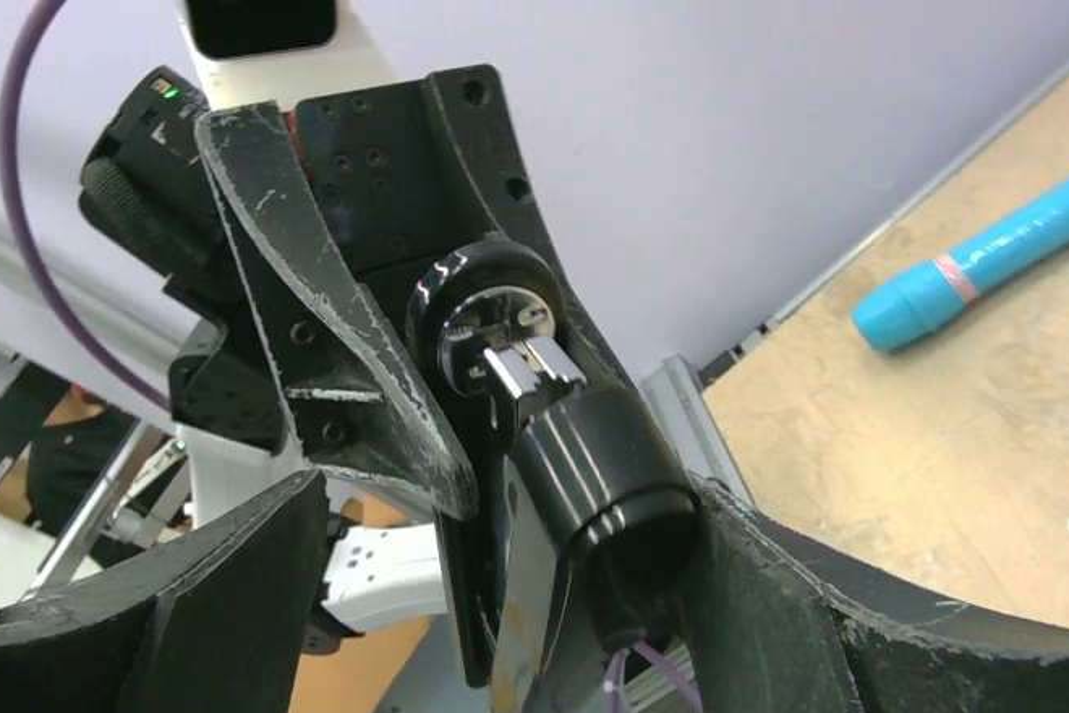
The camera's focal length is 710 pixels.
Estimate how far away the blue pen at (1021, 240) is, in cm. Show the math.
True size ≈ 3.3 cm
Endpoints: (1008, 216), (1034, 262)
Size in the image = sqrt((1034 - 1008)^2 + (262 - 216)^2) = 53 px
Distance = focal length * true size / size in the image = 710 * 3.3 / 53 = 44.2 cm
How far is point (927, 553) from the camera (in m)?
0.402
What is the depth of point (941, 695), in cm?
6.0
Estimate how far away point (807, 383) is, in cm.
54.9
